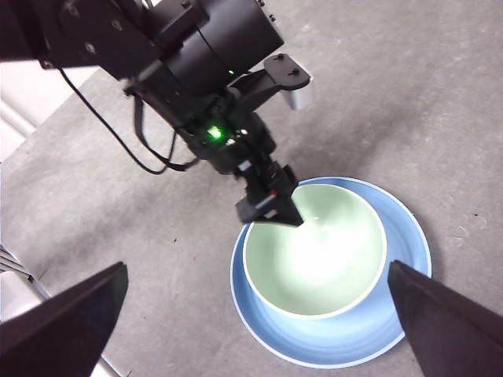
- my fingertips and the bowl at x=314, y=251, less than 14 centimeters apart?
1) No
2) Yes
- 1
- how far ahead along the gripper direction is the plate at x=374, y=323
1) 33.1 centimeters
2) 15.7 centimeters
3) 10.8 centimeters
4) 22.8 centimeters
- 2
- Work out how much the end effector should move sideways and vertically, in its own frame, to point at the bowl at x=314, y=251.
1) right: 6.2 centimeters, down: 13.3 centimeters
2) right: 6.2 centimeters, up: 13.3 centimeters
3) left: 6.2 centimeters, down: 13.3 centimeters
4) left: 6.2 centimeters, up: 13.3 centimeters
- 1
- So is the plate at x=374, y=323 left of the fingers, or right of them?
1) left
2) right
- 2
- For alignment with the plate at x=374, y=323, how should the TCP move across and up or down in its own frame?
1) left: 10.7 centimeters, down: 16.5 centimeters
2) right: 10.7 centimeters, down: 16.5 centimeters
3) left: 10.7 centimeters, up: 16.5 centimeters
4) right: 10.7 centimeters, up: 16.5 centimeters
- 2
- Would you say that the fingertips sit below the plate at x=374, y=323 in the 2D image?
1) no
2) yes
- 1
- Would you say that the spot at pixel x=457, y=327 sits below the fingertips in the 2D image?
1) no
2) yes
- 2
